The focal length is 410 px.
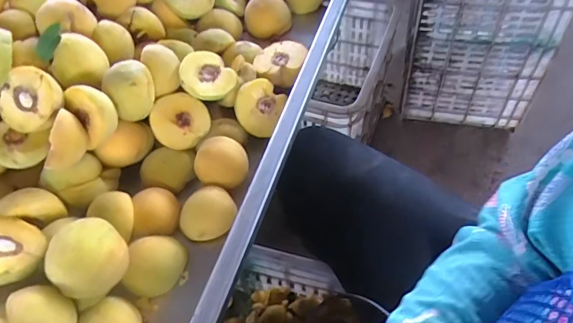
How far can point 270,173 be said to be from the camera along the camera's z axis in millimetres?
422

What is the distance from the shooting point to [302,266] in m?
0.552

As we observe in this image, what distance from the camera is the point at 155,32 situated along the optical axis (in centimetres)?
57.7

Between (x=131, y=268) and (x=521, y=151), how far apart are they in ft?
2.869

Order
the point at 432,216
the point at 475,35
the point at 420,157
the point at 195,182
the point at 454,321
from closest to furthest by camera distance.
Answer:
the point at 454,321 < the point at 432,216 < the point at 195,182 < the point at 475,35 < the point at 420,157

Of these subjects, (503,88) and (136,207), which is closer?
(136,207)

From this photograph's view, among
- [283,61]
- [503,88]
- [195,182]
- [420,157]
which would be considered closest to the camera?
[195,182]

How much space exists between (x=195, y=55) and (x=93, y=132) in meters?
0.153

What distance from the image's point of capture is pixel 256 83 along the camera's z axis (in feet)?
1.659

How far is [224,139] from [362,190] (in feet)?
0.538

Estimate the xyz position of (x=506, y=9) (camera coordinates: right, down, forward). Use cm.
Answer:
(40.2, -27.8, 75.3)

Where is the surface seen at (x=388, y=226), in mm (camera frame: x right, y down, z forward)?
(113, 72, 455)

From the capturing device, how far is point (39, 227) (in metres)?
0.408

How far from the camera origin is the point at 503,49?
81.6cm

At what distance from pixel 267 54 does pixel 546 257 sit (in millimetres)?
404

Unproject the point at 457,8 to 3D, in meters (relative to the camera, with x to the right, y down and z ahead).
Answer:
(0.310, -0.277, 0.748)

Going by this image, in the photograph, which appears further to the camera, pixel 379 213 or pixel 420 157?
pixel 420 157

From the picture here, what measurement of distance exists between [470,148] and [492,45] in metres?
0.254

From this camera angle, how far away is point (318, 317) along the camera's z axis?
0.576 metres

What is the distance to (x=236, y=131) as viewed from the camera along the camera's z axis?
484mm

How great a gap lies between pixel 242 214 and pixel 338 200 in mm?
130

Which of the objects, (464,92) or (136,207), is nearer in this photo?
(136,207)

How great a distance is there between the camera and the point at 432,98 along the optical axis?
36.98 inches
